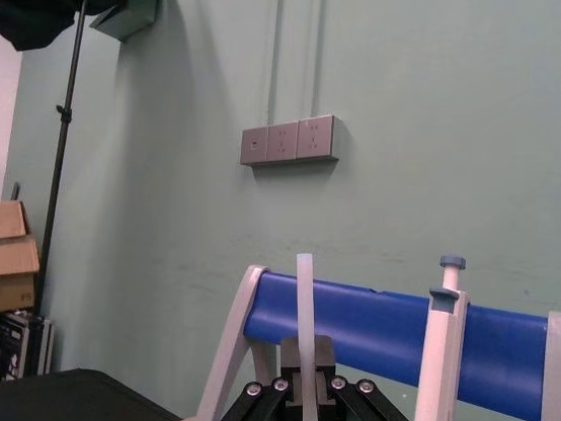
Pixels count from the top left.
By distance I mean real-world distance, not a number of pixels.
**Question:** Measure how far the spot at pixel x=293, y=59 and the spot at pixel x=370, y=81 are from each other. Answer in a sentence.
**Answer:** Measured point to point, the spot at pixel x=293, y=59 and the spot at pixel x=370, y=81 are 23.5cm apart.

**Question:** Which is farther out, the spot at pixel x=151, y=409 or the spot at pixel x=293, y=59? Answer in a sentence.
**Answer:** In terms of distance to the camera, between the spot at pixel x=151, y=409 and the spot at pixel x=293, y=59 the larger belongs to the spot at pixel x=293, y=59.

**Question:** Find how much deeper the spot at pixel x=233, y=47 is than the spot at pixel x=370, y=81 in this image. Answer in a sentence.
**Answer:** The range offset of the spot at pixel x=233, y=47 beyond the spot at pixel x=370, y=81 is 29.6cm.

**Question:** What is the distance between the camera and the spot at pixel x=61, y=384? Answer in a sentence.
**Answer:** Along the camera's viewing axis, the spot at pixel x=61, y=384 is 73.4cm out.

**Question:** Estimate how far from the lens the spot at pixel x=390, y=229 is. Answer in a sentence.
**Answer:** The distance between the lens and the spot at pixel x=390, y=229 is 75.3cm.

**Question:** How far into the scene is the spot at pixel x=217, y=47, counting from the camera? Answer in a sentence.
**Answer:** The photo places the spot at pixel x=217, y=47 at a depth of 116.1cm.

